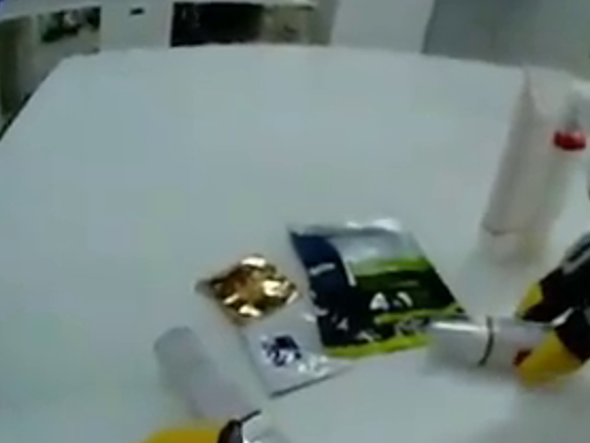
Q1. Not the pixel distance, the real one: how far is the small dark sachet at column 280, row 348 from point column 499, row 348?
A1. Roughly 151mm in a straight line.

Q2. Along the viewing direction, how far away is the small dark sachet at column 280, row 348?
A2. Maybe 300mm.

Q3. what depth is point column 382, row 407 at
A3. Its depth is about 261mm.

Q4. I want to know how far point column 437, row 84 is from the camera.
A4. 958mm, roughly.

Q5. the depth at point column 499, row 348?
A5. Looks like 275mm.

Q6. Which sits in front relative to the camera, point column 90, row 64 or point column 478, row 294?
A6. Point column 478, row 294, it seems.

